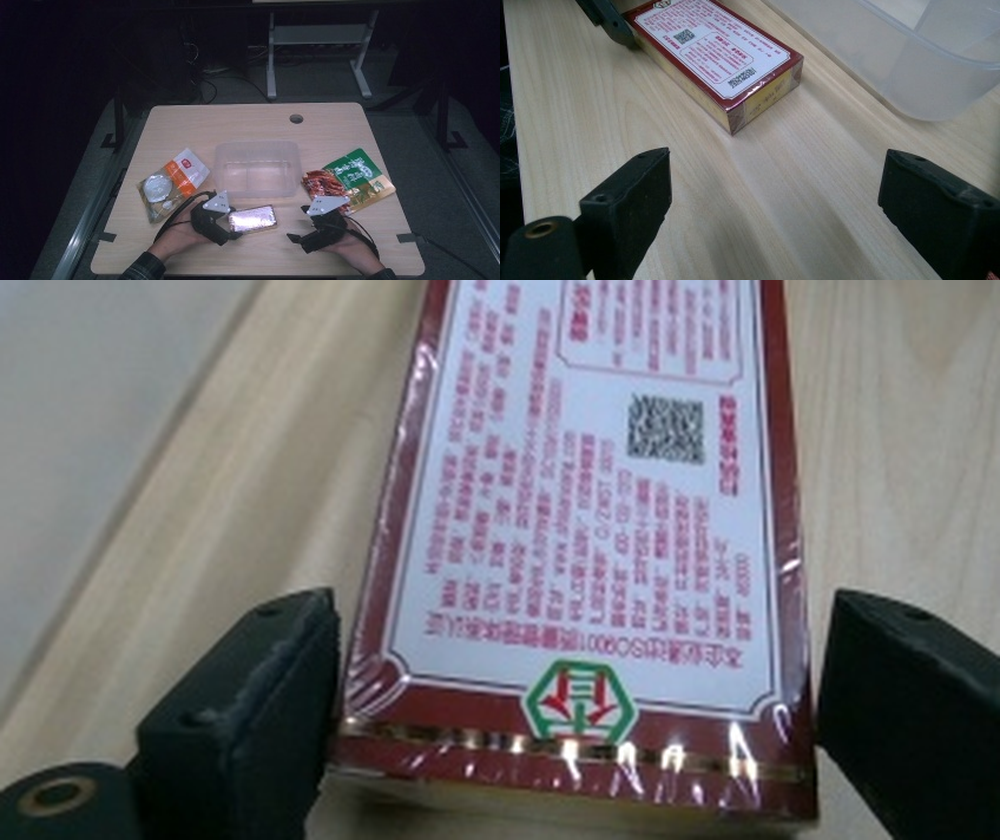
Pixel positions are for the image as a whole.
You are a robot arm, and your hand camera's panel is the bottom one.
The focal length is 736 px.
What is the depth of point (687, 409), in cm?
11.0
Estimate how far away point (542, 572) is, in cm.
9.9
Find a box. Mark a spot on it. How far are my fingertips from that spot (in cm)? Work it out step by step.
Where the fingertips would meet: pixel (579, 639), depth ~ 11.4 cm
Box: pixel (586, 487), depth ~ 10.4 cm
Ahead = object depth - fingertip depth = 10.4 - 11.4 = -1.0 cm
Right of the fingertips ~ 0.0 cm
Down from the fingertips ~ -2.2 cm
Straight-line distance = sqrt(ahead**2 + right**2 + down**2) = sqrt((-1.0)**2 + 0.0**2 + (-2.2)**2) = 2.4 cm
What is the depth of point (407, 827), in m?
0.11
